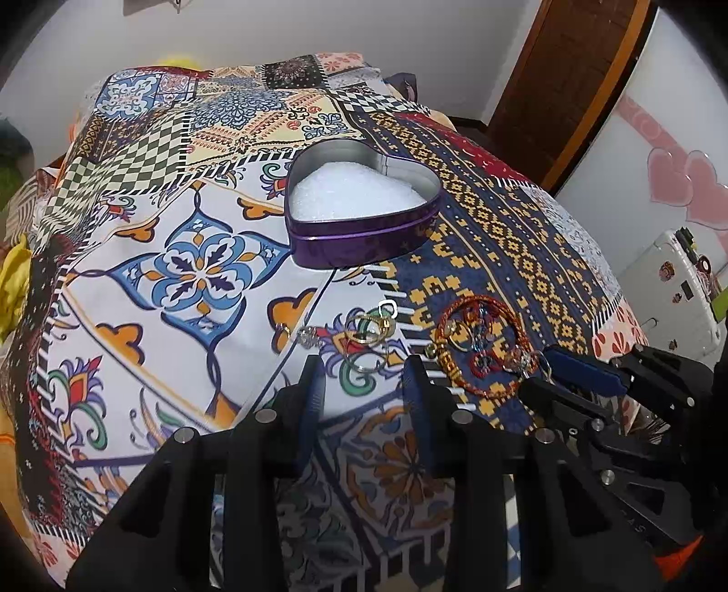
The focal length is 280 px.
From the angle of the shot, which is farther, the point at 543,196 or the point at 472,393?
the point at 543,196

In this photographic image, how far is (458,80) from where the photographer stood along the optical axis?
1.404 m

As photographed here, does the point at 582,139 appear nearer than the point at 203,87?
No

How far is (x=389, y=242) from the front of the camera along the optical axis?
6.11 inches

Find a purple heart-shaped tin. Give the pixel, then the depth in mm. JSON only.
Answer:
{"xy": [364, 236], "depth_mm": 146}

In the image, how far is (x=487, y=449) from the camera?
0.061 m

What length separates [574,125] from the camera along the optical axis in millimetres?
1084

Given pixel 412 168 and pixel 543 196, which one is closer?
pixel 412 168

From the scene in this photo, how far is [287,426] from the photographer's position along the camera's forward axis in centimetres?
7.3

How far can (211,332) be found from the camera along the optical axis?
0.117 meters

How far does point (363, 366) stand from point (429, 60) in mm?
1836

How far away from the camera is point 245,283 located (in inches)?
5.74

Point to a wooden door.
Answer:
[568,82]

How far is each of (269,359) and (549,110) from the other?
6.628 ft

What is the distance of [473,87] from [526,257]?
80.97 inches

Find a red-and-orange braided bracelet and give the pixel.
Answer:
[477,346]

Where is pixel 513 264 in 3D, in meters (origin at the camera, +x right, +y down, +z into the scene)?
(0.102, -0.020, 0.174)

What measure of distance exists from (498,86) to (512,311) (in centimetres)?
222.5

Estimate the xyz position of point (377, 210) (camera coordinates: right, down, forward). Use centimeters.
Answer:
(0.7, -4.8, 15.7)

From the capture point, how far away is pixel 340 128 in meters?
0.253
